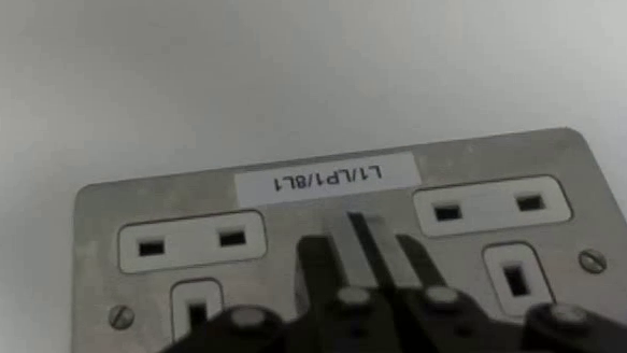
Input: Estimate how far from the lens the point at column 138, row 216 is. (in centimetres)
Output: 20.1cm
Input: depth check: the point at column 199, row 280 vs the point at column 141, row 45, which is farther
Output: the point at column 141, row 45
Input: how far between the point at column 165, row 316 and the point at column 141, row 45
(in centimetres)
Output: 10.0cm
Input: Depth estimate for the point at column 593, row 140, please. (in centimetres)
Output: 22.3cm
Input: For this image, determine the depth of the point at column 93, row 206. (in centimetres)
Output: 20.3cm
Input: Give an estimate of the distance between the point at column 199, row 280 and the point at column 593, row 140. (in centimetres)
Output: 11.9cm
